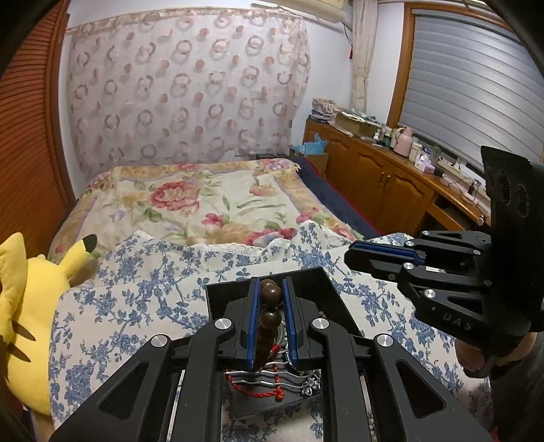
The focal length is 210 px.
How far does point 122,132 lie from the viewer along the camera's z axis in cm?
134.2

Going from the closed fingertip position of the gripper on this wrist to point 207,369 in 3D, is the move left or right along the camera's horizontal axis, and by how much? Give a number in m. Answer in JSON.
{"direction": "left", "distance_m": 0.021}

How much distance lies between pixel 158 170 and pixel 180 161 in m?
0.771

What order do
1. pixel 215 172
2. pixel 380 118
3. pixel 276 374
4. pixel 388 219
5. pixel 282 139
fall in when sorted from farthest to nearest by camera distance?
1. pixel 282 139
2. pixel 380 118
3. pixel 388 219
4. pixel 215 172
5. pixel 276 374

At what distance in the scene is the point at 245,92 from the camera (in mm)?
1597

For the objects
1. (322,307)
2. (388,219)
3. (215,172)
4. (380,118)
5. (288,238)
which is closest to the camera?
(322,307)

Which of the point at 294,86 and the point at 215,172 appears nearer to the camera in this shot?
the point at 215,172

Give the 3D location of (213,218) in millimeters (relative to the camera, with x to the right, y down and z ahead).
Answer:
(-233, -50, 816)

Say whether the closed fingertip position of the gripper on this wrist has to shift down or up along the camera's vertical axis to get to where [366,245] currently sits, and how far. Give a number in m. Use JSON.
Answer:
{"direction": "up", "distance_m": 0.024}

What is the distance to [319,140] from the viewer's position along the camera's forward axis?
6.022ft

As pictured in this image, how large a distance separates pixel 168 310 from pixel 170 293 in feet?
0.076

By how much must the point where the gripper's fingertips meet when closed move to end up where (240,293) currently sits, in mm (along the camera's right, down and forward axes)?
(-33, 31, 83)

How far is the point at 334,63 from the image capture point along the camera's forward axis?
63.70 inches

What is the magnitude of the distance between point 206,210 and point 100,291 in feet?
2.230

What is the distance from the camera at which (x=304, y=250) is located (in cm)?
63.6

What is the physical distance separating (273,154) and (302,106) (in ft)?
2.039

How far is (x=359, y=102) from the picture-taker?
5.397 ft

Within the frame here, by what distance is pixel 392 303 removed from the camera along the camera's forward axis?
0.857ft

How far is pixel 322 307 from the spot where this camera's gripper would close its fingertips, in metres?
0.123

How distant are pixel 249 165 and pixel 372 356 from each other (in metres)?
1.317

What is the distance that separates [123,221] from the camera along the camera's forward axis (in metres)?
0.708

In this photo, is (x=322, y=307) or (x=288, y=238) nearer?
(x=322, y=307)

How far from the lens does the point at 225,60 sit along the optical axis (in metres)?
1.333

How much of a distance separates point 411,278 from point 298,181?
3.692 feet

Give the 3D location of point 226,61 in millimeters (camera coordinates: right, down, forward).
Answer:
(-396, -1480, 1343)

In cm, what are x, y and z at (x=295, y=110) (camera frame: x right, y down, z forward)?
(23.6, -121.6, 185.1)
